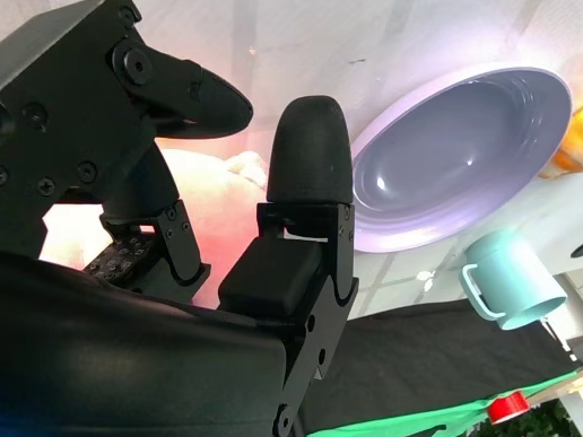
i need the depth for the point at column 463, row 155
[cm]
36.1

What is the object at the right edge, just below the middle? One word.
Mug

For the spot at pixel column 556, row 116 and the spot at pixel column 451, row 157, which is farther from the camera?
spot at pixel column 451, row 157

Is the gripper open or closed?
The gripper is open.

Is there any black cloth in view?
Yes, at the bottom.

